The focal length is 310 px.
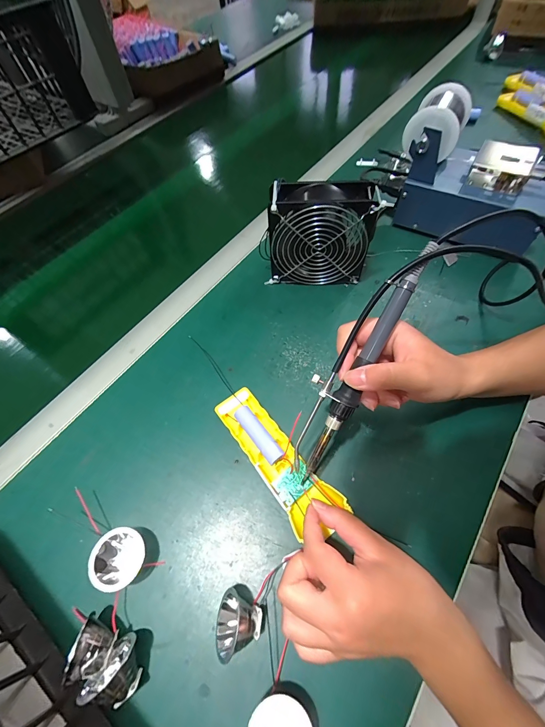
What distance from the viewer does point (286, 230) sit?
35.2 cm

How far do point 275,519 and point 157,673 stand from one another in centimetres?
14.4

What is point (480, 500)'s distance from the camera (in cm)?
28.4

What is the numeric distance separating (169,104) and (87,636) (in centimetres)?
96.5

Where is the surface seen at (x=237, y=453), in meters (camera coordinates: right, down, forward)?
(-0.037, 0.095, 0.323)

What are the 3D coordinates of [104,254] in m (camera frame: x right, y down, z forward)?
(-0.363, -0.236, 0.660)

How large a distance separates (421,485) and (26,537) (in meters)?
0.382

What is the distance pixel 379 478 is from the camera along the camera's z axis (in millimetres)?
303

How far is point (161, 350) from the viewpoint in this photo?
15.22 inches

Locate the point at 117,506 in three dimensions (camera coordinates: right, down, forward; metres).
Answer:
(-0.154, 0.142, 0.303)

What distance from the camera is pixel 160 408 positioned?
0.348 m

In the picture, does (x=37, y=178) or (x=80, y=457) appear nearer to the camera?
(x=80, y=457)

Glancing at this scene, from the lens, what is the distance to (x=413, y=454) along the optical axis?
0.310 meters

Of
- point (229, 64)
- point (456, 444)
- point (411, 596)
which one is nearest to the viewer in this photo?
point (411, 596)

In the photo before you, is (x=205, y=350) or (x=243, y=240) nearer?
(x=205, y=350)

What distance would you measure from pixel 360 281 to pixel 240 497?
31.4cm

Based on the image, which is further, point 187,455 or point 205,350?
point 205,350

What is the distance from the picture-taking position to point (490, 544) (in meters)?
0.319

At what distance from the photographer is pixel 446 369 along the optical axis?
23.7 centimetres

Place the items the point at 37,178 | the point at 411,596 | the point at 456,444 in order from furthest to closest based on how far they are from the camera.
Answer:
1. the point at 37,178
2. the point at 456,444
3. the point at 411,596

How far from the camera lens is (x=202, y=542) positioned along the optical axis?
28.6cm

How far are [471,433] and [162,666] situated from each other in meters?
0.344

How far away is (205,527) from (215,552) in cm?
2.4
